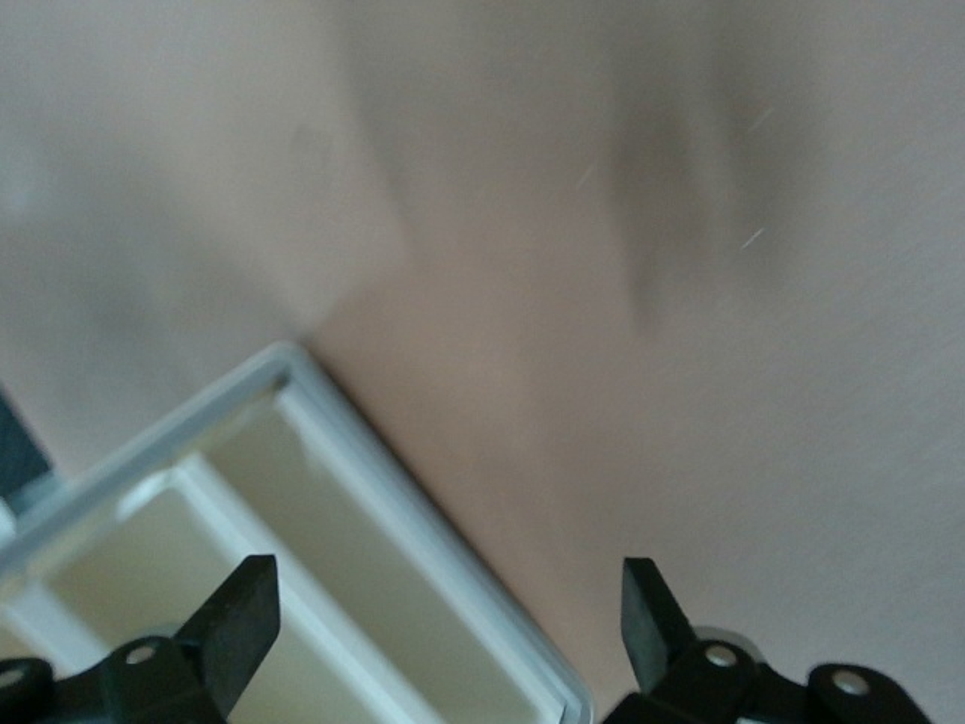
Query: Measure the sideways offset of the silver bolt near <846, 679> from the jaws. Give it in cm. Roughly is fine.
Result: right 7
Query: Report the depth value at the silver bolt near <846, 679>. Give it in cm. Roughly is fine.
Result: 10
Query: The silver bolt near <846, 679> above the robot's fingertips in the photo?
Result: no
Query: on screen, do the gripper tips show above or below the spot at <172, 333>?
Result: below
